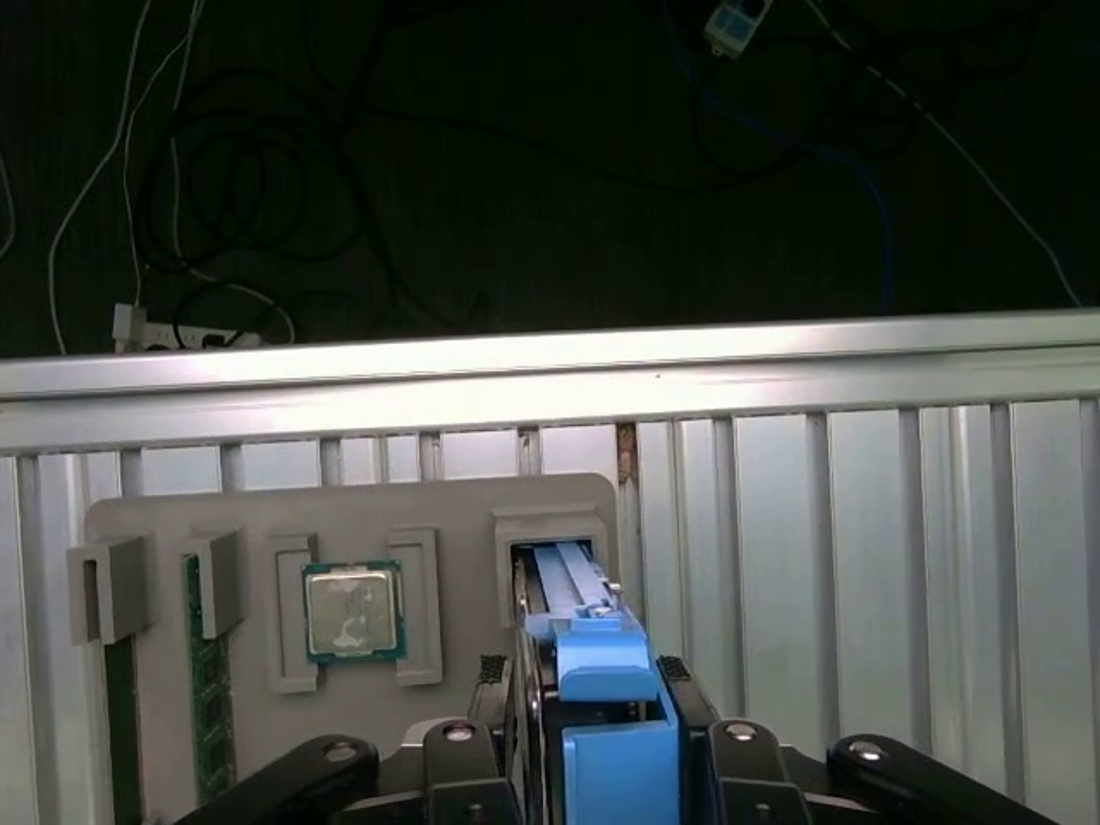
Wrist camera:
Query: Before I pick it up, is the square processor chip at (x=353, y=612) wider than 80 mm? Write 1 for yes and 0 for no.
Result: 0
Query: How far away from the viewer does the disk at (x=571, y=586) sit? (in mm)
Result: 182 mm.
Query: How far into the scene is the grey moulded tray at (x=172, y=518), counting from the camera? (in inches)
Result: 10.4 in.
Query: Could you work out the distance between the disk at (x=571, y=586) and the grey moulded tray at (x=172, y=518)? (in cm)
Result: 17.3 cm.
